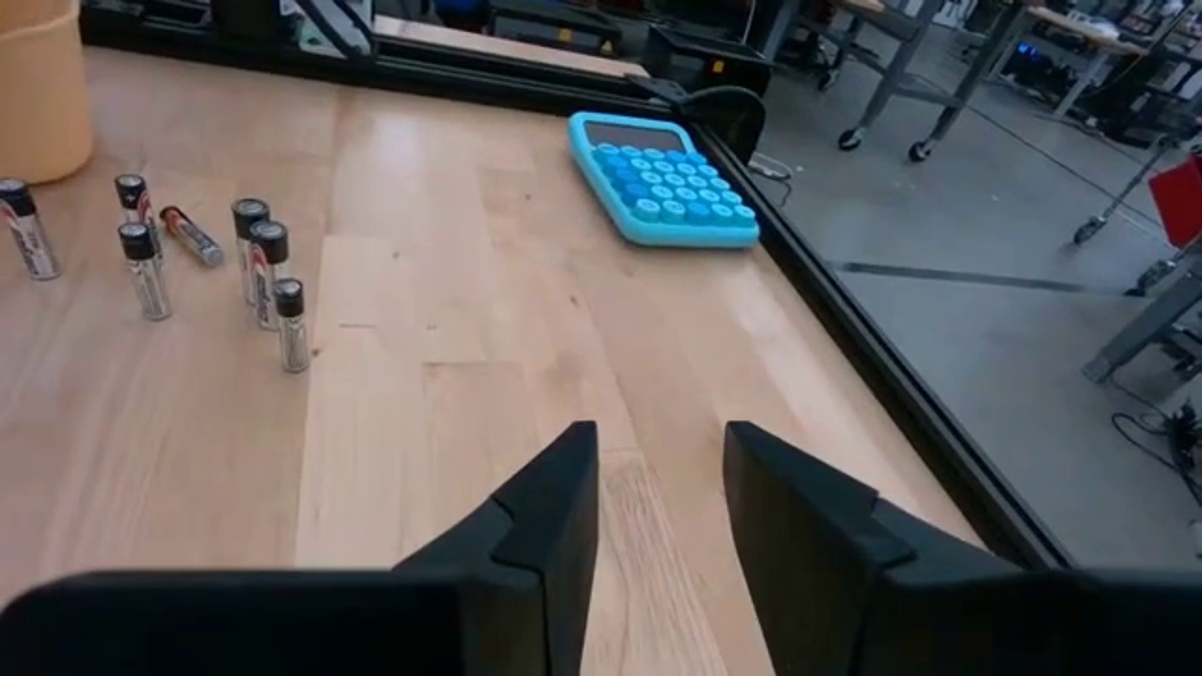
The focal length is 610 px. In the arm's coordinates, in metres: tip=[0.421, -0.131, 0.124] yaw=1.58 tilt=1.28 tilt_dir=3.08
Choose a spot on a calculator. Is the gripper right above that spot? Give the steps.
Calculator: at (673, 205)
Where the gripper would land: below the image
Offset right in the image ≈ 0.057 m
Offset up in the image ≈ 0.300 m
Image right, in the arm's axes = (cos(yaw), sin(yaw)) = (cos(1.58), sin(1.58)) = (-0.009, 1.000)
Image up, in the arm's axes = (-sin(yaw), cos(yaw)) = (-1.000, -0.009)
Move = offset right × image right + offset up × image up = 0.057 × (-0.009, 1.000) + 0.300 × (-1.000, -0.009) = (-0.301, 0.054) m
New position = tip + move = (0.421, -0.131) + (-0.301, 0.054) = (0.120, -0.077) m
Distance to move = √((-0.301)² + 0.054²) = 0.306 m
Lined up (within 0.02 m)? 0.306 ≥ 0.02, so no
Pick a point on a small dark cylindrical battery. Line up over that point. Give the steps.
Small dark cylindrical battery: at (19, 209)
Where the gripper would land: below the image
Offset right in the image ≈ -0.228 m
Offset up in the image ≈ 0.143 m
Image right, in the arm's axes = (cos(yaw), sin(yaw)) = (cos(1.58), sin(1.58)) = (-0.009, 1.000)
Image up, in the arm's axes = (-sin(yaw), cos(yaw)) = (-1.000, -0.009)
Move = offset right × image right + offset up × image up = -0.228 × (-0.009, 1.000) + 0.143 × (-1.000, -0.009) = (-0.141, -0.229) m
New position = tip + move = (0.421, -0.131) + (-0.141, -0.229) = (0.280, -0.360) m
Distance to move = √((-0.141)² + (-0.229)²) = 0.269 m
Lined up before the move (within 0.02 m)? 0.269 ≥ 0.02, so no
